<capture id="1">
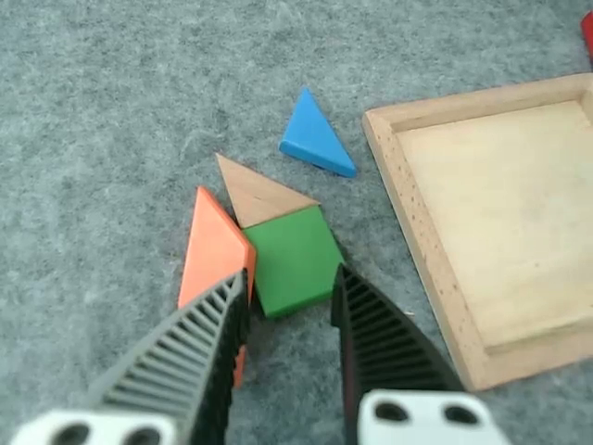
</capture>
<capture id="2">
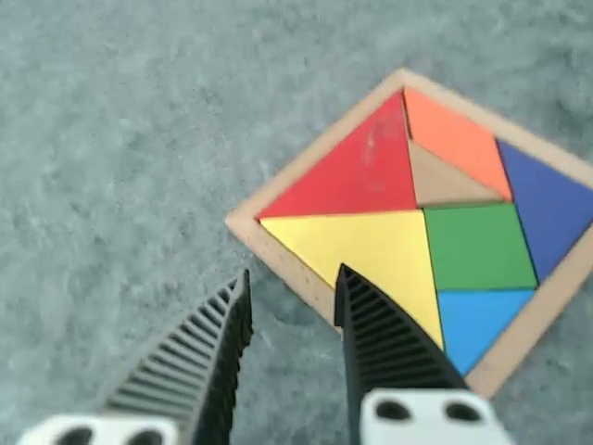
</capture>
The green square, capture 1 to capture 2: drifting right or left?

Right.

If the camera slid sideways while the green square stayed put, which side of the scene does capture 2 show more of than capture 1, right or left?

Left.

